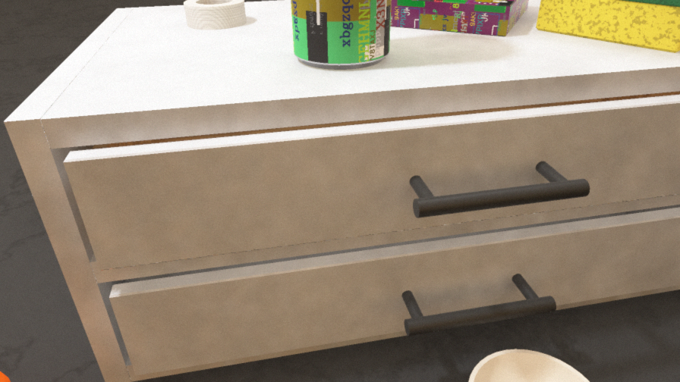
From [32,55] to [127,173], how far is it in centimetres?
109.0

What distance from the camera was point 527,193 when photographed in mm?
282

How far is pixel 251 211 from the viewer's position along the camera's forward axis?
0.291 meters

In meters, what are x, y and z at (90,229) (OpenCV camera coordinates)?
(-0.140, 0.022, 0.276)

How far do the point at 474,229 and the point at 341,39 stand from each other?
16.0 cm

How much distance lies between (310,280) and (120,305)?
11.9cm

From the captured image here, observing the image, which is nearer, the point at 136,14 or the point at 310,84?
the point at 310,84

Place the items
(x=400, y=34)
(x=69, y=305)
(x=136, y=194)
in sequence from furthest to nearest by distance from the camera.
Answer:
(x=69, y=305) > (x=400, y=34) > (x=136, y=194)

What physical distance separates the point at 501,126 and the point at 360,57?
0.097 m

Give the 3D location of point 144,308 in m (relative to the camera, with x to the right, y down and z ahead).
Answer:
(-0.124, 0.074, 0.311)

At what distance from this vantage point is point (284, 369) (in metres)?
0.364

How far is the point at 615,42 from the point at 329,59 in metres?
0.219

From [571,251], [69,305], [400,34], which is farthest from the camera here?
[69,305]

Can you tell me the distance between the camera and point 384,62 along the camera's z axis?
331mm

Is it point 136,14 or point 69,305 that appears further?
point 136,14

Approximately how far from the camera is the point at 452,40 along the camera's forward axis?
1.246 ft

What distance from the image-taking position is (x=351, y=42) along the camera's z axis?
0.306 metres

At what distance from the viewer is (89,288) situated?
0.309 metres

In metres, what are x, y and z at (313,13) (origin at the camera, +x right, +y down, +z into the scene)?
(-0.016, -0.109, 0.301)

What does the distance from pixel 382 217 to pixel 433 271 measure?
0.065 meters

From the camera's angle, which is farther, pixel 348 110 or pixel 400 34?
pixel 400 34

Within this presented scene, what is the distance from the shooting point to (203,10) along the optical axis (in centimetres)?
41.5

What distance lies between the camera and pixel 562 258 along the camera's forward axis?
365mm
